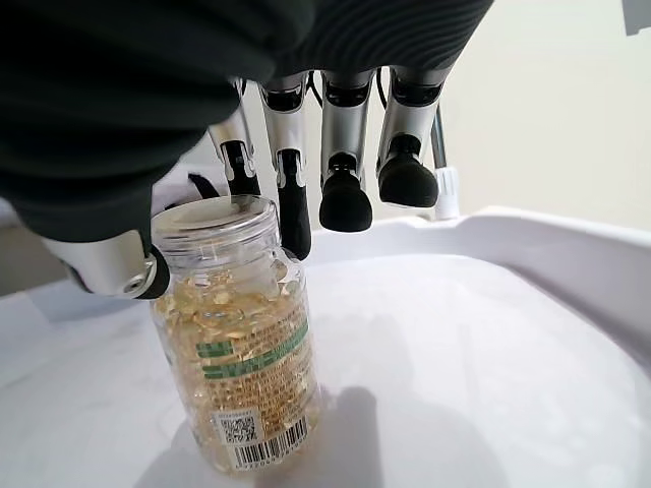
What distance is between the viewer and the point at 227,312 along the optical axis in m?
0.092

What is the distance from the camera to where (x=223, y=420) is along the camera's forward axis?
9.9 centimetres
